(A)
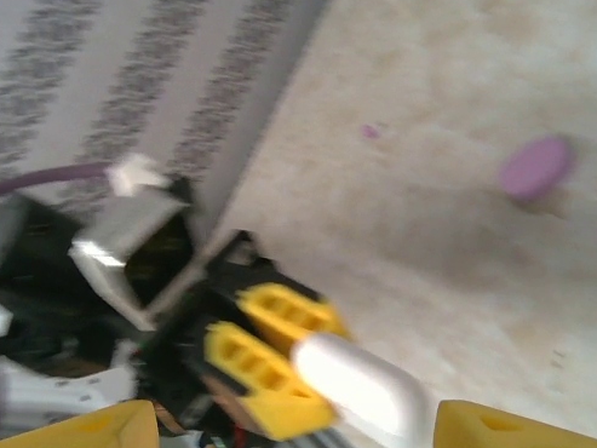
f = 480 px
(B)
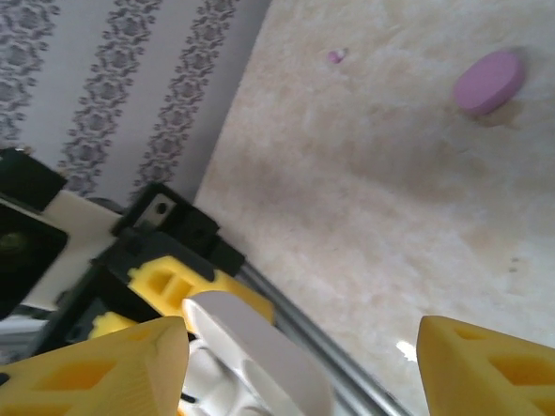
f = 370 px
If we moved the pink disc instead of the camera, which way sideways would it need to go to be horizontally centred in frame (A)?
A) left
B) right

A) left

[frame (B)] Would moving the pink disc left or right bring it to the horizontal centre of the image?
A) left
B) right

A) left

